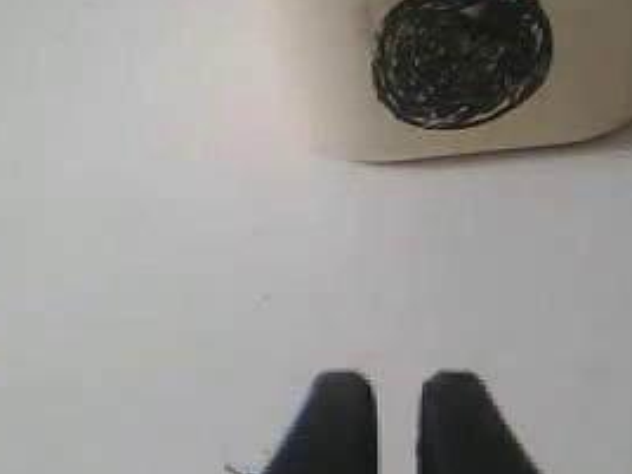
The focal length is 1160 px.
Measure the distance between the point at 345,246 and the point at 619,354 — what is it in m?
0.112

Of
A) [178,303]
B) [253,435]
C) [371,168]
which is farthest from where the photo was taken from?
[371,168]

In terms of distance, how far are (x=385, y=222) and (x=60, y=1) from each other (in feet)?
0.927

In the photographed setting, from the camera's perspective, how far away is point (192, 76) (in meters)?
0.552

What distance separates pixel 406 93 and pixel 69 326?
0.490ft

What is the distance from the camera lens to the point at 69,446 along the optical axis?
382 millimetres

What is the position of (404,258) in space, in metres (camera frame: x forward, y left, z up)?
(0.428, -0.033, -0.008)

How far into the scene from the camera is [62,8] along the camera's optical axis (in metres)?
0.629

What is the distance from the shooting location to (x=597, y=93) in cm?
44.0

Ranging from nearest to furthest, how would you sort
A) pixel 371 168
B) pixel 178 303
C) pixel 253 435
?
pixel 253 435, pixel 178 303, pixel 371 168

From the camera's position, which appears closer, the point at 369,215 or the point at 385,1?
the point at 385,1

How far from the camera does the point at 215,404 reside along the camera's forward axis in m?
0.386

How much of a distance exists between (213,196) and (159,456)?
0.430ft

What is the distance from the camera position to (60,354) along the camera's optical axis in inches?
16.34

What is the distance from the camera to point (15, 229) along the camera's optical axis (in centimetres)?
47.4

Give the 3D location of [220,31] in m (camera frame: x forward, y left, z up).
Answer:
(0.585, 0.048, 0.104)

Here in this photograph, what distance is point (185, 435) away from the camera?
0.378m

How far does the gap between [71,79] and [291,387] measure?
0.246 meters

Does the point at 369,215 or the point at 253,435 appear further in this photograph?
the point at 369,215

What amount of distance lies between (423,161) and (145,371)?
0.472 ft

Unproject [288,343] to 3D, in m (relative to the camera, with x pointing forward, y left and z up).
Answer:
(0.403, 0.009, -0.036)

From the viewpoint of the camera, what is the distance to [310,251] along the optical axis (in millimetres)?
438
